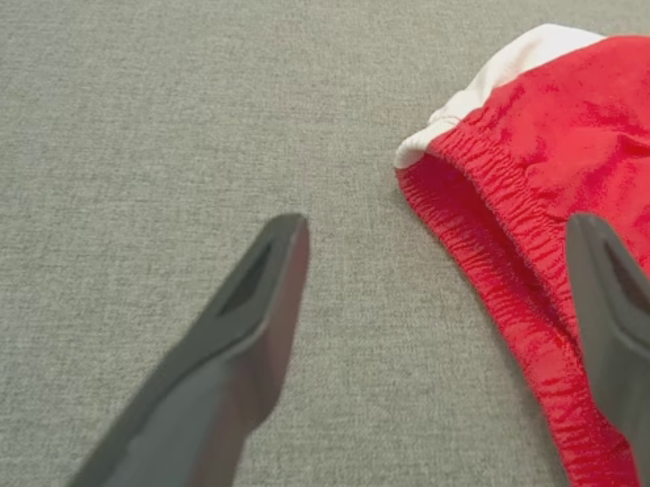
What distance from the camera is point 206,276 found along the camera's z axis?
8.51 inches

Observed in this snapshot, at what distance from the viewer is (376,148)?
0.259 metres

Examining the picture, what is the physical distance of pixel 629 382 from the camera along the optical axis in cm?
7.7

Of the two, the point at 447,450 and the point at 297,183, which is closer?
the point at 447,450

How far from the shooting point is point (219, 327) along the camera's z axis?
84 millimetres

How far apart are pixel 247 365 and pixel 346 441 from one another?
11.0 centimetres

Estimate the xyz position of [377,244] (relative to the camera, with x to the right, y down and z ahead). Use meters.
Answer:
(0.019, 0.000, 0.225)

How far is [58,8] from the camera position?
332 millimetres

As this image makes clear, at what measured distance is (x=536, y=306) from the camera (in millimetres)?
201

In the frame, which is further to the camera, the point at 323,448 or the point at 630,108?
the point at 630,108

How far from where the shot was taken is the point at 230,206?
9.29 inches

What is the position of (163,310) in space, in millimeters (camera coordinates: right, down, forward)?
(-49, 20, 209)

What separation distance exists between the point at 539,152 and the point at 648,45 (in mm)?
86

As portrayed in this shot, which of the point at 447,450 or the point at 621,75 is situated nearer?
the point at 447,450

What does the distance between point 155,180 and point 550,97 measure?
0.156 meters

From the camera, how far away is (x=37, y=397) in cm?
19.1

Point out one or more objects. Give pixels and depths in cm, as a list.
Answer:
- gathered waistband [498, 192]: 20.4 cm

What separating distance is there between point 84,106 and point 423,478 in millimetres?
198
